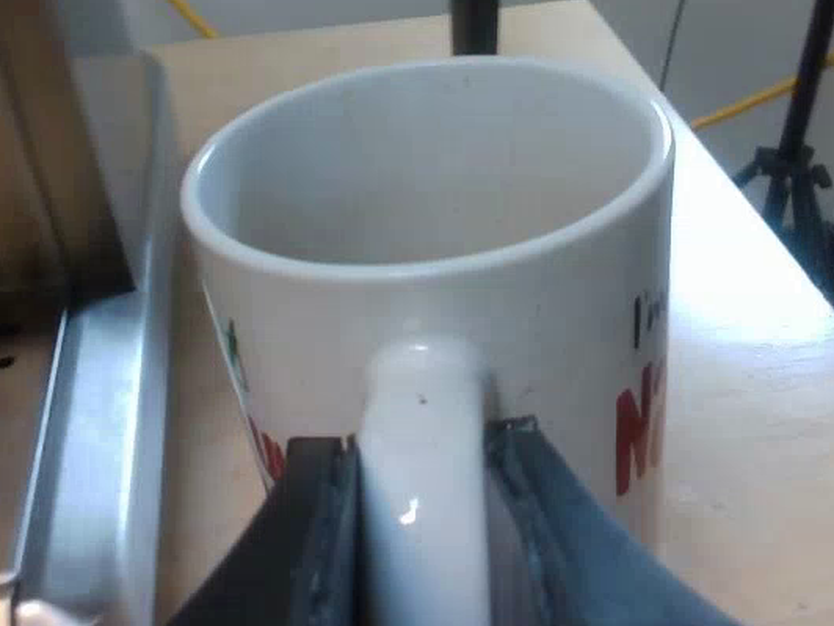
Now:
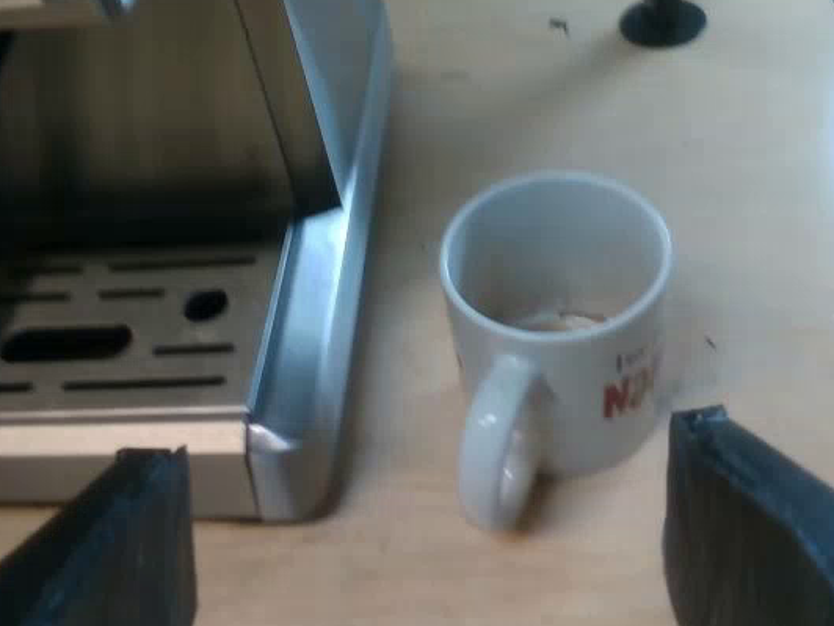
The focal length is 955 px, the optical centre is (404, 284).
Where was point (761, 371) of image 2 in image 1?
[681, 448]
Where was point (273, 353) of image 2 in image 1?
[47, 492]
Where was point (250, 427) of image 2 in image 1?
[17, 608]
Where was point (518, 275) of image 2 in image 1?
hidden
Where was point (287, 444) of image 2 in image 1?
out of view
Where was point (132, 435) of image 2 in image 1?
out of view
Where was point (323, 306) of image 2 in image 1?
[121, 417]
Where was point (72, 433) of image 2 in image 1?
out of view
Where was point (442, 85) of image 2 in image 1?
hidden
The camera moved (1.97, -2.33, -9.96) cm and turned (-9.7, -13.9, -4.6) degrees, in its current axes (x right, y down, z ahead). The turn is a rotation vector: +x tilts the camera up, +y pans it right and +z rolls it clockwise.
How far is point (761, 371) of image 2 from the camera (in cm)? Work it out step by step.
In image 1: (681, 448)
Lens distortion: small
Without the rotation = (681, 448) rotated by (9.7, 13.9, 4.6) degrees = (940, 326)
Parallax in x = 940 - 761 = 179 px
Pixels from centre = 940 - 404 = 536 px
Depth = (focal length * move right - pixels from centre * move ahead) / parallax = (955 * 1.97 - 536 * (-9.96)) / 179 = (1881.35 - (-5338.56)) / 179 = 7219.91 / 179 = 40.3 cm
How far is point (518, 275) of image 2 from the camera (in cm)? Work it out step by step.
In image 1: hidden, so can't triangulate
Estimated depth ≈ 39.3 cm
